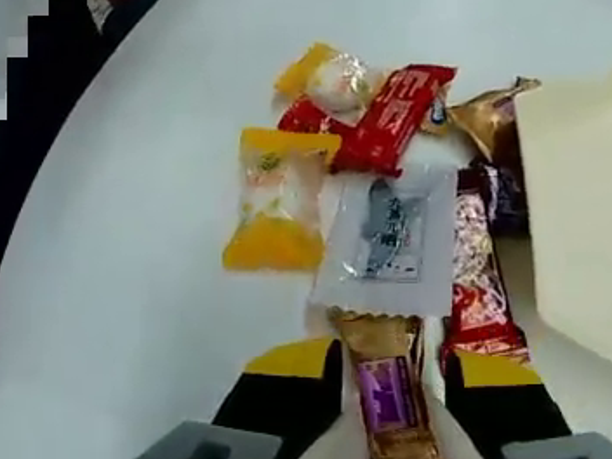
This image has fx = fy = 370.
Pixel (513, 277) is at a depth of 15.0 centimeters.
The range from the camera to pixel (555, 296) is 13.8 centimeters.
The real-world distance between pixel (518, 77) and pixel (513, 277) is approximately 13.9 centimeters.
Of pixel (89, 230) and pixel (106, 364), the one farther from the camera is pixel (89, 230).
In the real scene, pixel (407, 179) and pixel (282, 275) are separated by 7.4 centimeters, point to point.
Relative to the camera, pixel (282, 275) sits at a depth of 16.9 centimeters.
The actual distance between pixel (106, 364) and pixel (555, 296) is close to 21.9 centimeters.
